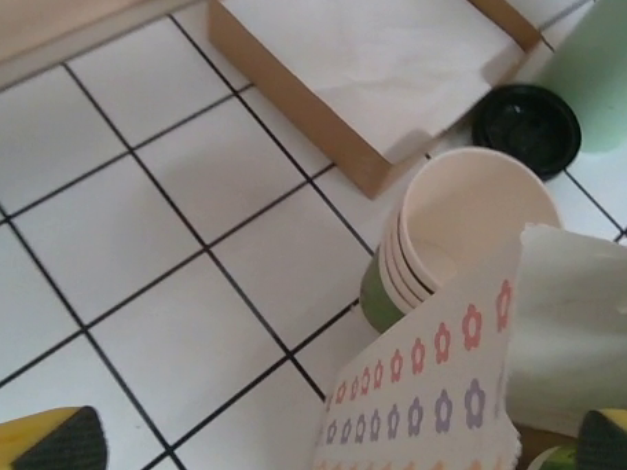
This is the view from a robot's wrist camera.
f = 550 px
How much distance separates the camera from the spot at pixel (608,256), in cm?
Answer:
15.7 cm
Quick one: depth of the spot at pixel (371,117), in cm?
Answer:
43.0 cm
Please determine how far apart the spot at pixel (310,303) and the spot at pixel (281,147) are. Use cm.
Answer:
13.2 cm
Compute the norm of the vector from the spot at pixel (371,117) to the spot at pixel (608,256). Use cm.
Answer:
29.4 cm
